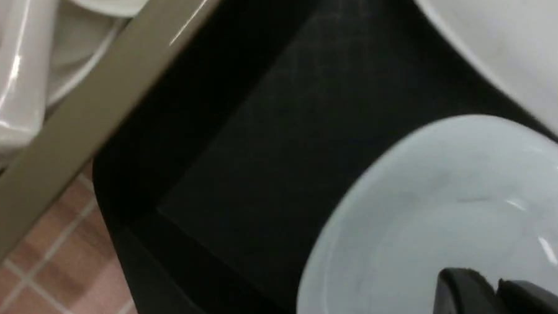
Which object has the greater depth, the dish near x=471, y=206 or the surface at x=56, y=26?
I'd go with the dish near x=471, y=206.
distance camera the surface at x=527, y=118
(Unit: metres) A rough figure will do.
The camera is 0.23 metres from the surface at x=527, y=118.
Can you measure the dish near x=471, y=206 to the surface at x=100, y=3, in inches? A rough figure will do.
Approximately 6 inches.
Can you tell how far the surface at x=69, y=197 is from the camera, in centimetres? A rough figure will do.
Around 23 centimetres.
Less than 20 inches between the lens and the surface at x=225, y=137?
Yes
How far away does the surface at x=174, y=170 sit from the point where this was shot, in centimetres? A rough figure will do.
Looks like 23 centimetres.
